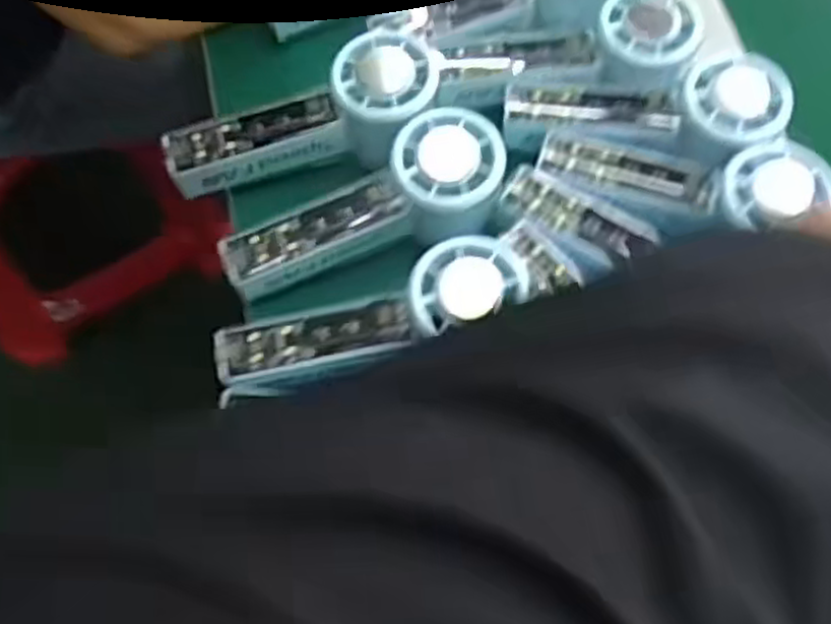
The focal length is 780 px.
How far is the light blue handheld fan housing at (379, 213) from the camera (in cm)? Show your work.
Endpoints: (219, 243), (507, 156)
Actual size ≈ 15.4 cm
Size in the image = √((507 − 219)² + (243 − 156)²) = 301 px
Depth = focal length × actual size ÷ size in the image = 780 × 15.4 ÷ 301 = 39.9 cm
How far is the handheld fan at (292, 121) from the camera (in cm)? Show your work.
Endpoints: (180, 192), (439, 61)
Actual size ≈ 15.7 cm
Size in the image = √((439 − 180)² + (192 − 61)²) = 290 px
Depth = focal length × actual size ÷ size in the image = 780 × 15.7 ÷ 290 = 42.2 cm
